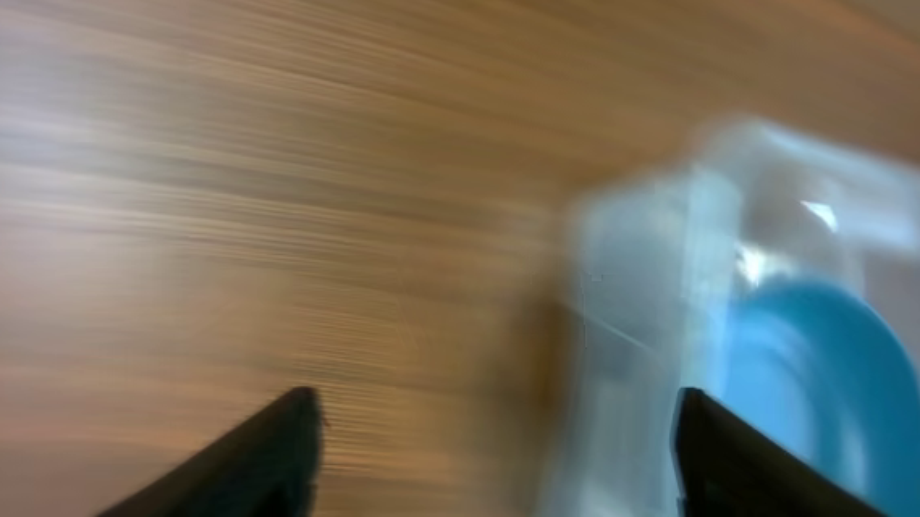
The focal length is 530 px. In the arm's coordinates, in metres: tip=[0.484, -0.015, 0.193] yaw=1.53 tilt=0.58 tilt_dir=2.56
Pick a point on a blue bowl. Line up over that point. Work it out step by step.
Blue bowl: at (817, 382)
Going straight down, the gripper lands at: (379, 299)
Offset right in the image ~ 0.287 m
Offset up in the image ~ -0.061 m
Image right, in the arm's axes = (cos(yaw), sin(yaw)) = (cos(1.53), sin(1.53)) = (0.041, 0.999)
Image up, in the arm's axes = (-sin(yaw), cos(yaw)) = (-0.999, 0.041)
Move = offset right * image right + offset up * image up = 0.287 * (0.041, 0.999) + (-0.061) * (-0.999, 0.041) = (0.073, 0.284) m
Goal = tip + move = (0.484, -0.015) + (0.073, 0.284) = (0.557, 0.269) m
Length of the move = sqrt(0.073**2 + 0.284**2) = 0.293 m
Lined up already (within 0.02 m)? 0.293 >= 0.02, so no
